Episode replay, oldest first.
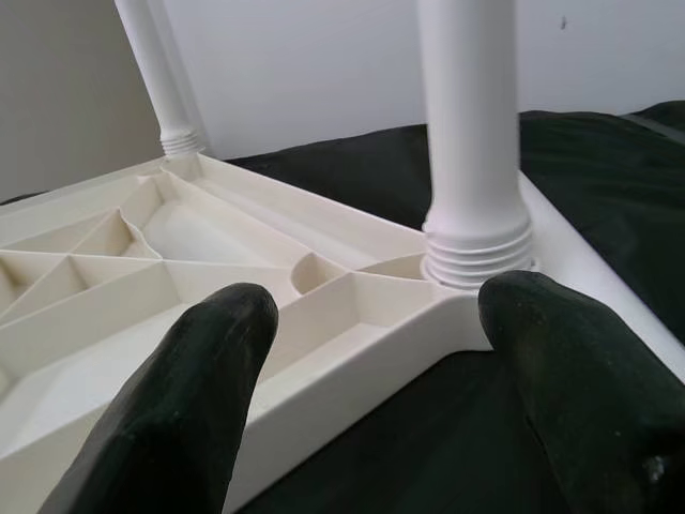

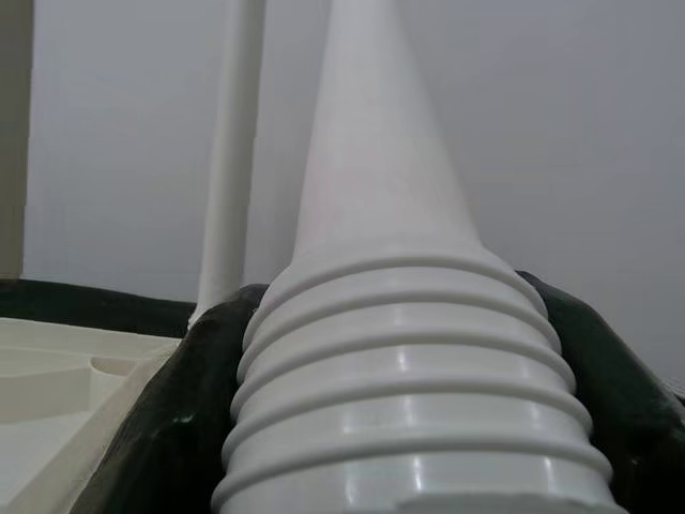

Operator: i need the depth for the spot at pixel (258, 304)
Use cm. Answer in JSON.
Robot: {"result_cm": 7.8}
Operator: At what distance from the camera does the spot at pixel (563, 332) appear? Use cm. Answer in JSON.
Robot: {"result_cm": 6.9}
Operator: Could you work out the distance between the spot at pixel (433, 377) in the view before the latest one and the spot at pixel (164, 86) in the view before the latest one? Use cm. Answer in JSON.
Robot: {"result_cm": 54.8}
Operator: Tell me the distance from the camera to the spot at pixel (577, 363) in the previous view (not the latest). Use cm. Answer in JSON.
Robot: {"result_cm": 6.6}
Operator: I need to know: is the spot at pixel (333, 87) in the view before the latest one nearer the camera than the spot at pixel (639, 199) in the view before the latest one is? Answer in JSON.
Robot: {"result": false}
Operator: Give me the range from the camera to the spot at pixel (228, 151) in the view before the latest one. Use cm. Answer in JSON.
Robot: {"result_cm": 60.1}
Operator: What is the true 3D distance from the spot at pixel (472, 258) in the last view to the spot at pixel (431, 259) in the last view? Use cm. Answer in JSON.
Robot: {"result_cm": 0.6}
